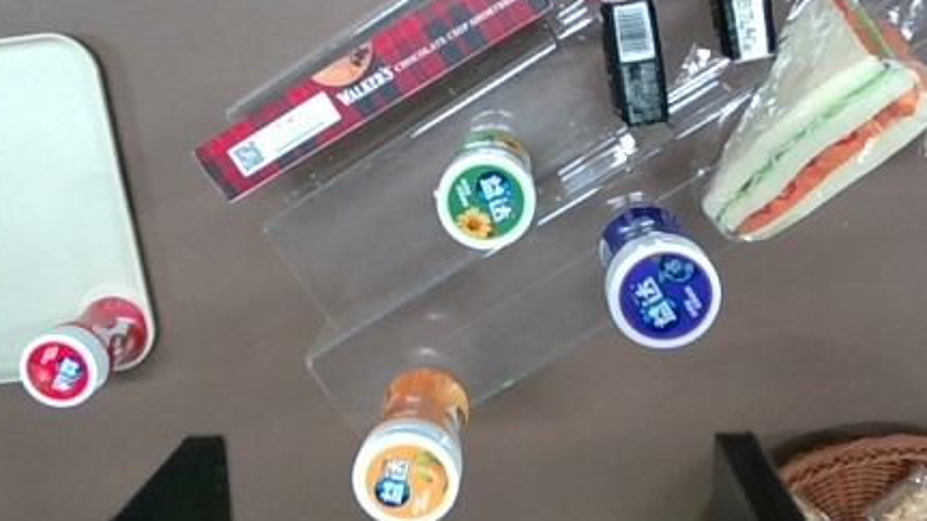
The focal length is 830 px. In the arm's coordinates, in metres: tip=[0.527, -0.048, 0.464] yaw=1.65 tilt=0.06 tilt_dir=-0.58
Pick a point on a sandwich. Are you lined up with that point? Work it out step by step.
Sandwich: at (848, 93)
Going straight down, the gripper lands at: (541, 123)
Error right in the image ≈ 0.146 m
Error up in the image ≈ 0.041 m
Image right, in the arm's axes = (cos(yaw), sin(yaw)) = (cos(1.65), sin(1.65)) = (-0.079, 0.997)
Image up, in the arm's axes = (-sin(yaw), cos(yaw)) = (-0.997, -0.079)
Move = error right * image right + error up * image up = 0.146 * (-0.079, 0.997) + 0.041 * (-0.997, -0.079) = (-0.052, 0.142) m
Target = tip + move = (0.527, -0.048) + (-0.052, 0.142) = (0.475, 0.094) m
Distance to move = sqrt((-0.052)^2 + 0.142^2) = 0.151 m
Lined up (within 0.02 m)? 0.151 >= 0.02, so no
